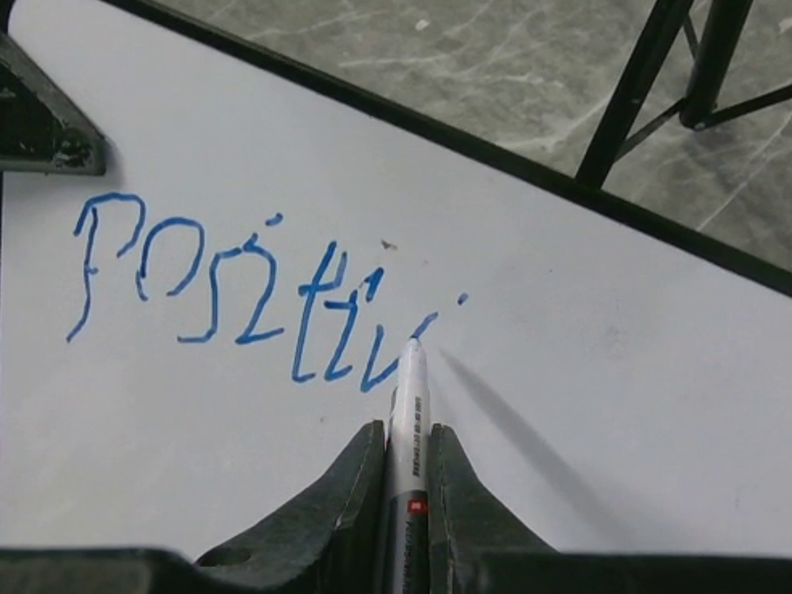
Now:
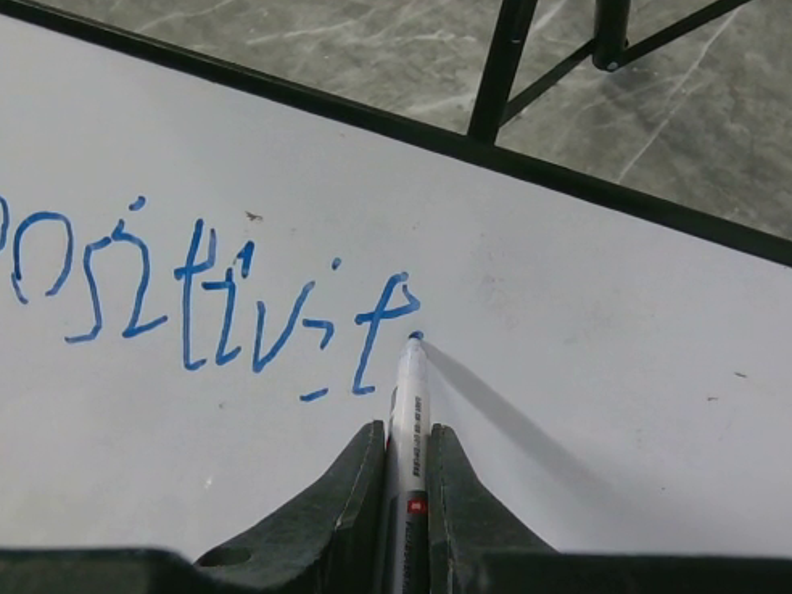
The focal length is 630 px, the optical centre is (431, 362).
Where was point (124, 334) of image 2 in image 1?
[238, 340]
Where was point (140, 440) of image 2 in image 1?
[235, 443]
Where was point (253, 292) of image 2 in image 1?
[374, 315]
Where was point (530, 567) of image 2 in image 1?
on the gripper
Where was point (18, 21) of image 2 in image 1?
[192, 43]
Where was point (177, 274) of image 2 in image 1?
[301, 290]
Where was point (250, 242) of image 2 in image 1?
[380, 268]
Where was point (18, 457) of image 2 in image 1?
[109, 446]
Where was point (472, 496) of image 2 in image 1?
on the gripper
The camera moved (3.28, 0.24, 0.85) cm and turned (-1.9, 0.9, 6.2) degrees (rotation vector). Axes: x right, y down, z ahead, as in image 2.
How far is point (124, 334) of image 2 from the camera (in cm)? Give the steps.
Same point in image 1: (238, 340)
Lens distortion: small
With the camera's turn undone = (238, 340) rotated by (1.9, -0.9, -6.2) degrees = (225, 341)
Shift in x = 225 − 124 = 101 px
Pixels from centre = 225 − 431 = -206 px
Depth = (focal length × move right − pixels from centre × move ahead) ÷ shift = (630 × 3.28 − (-206) × 0.85) ÷ 101 = (2066.4 − (-175.1)) ÷ 101 = 2241.5 ÷ 101 = 22.2 cm
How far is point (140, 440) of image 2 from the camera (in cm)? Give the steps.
Same point in image 1: (235, 443)
Lens distortion: small
With the camera's turn undone = (235, 443) rotated by (1.9, -0.9, -6.2) degrees = (234, 443)
Shift in x = 234 − 140 = 94 px
Pixels from centre = 234 − 431 = -197 px
Depth = (focal length × move right − pixels from centre × move ahead) ÷ shift = (630 × 3.28 − (-197) × 0.85) ÷ 94 = (2066.4 − (-167.45)) ÷ 94 = 2233.85 ÷ 94 = 23.8 cm
